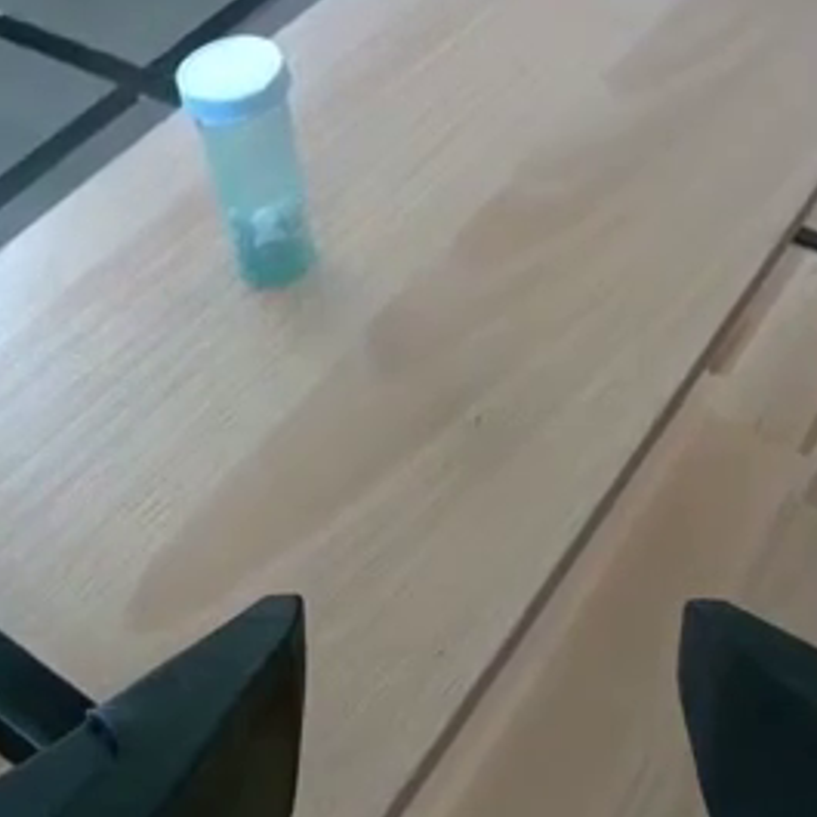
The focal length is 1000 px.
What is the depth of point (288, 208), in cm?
26.9
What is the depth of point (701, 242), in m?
0.28
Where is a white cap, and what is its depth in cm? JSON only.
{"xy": [232, 78], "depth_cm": 23.9}
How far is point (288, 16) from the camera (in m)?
2.19
